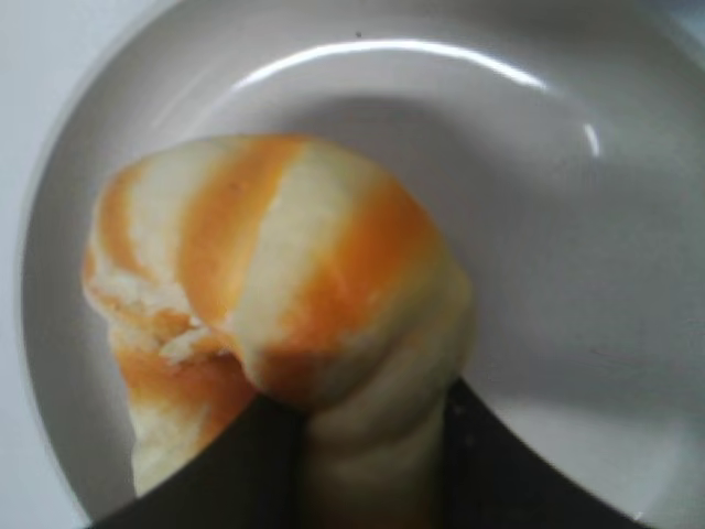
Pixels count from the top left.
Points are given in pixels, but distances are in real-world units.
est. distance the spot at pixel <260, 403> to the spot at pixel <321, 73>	9.6 cm.
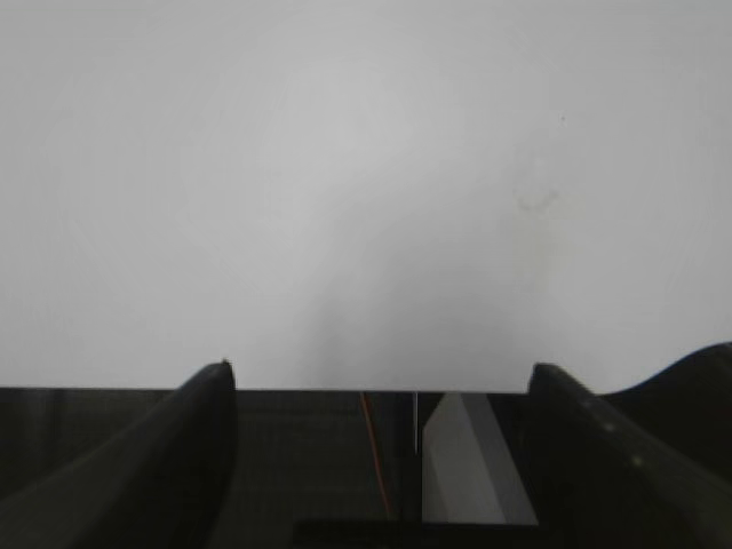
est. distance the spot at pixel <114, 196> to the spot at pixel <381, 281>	12.1 cm.
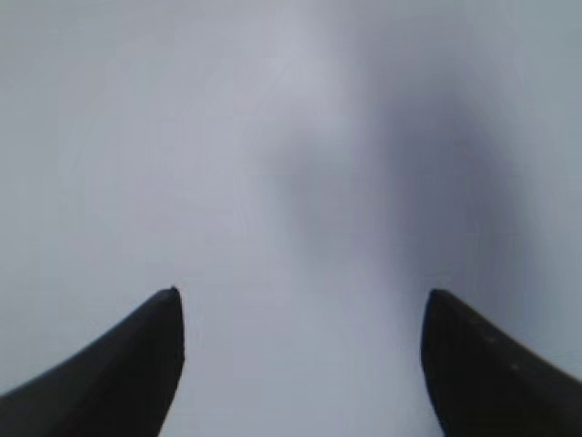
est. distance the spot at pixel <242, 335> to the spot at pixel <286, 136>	12.5 cm.
